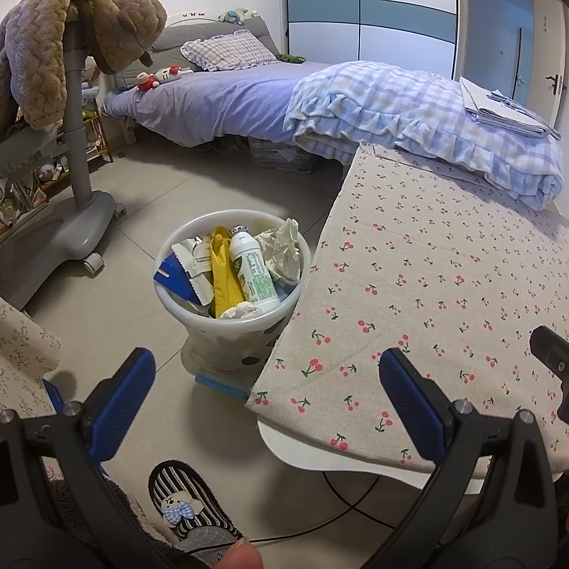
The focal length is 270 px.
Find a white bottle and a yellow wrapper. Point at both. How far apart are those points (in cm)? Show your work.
White bottle: pixel (253, 272), depth ≈ 29.8 cm
Yellow wrapper: pixel (223, 272), depth ≈ 29.1 cm
Gap in the image plane ≈ 3.3 cm
Depth gap = 29.8 - 29.1 = 0.7 cm
Straight-line distance = √(gap in the image plane² + depth gap²) = √(3.3² + 0.7²) = 3.4 cm
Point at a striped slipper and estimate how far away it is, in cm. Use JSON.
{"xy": [186, 494], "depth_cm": 30.6}
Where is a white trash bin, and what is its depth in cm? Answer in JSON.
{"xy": [186, 306], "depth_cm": 28.0}
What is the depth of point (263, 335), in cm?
27.9
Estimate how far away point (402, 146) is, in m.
0.46
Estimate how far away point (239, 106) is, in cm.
76.4
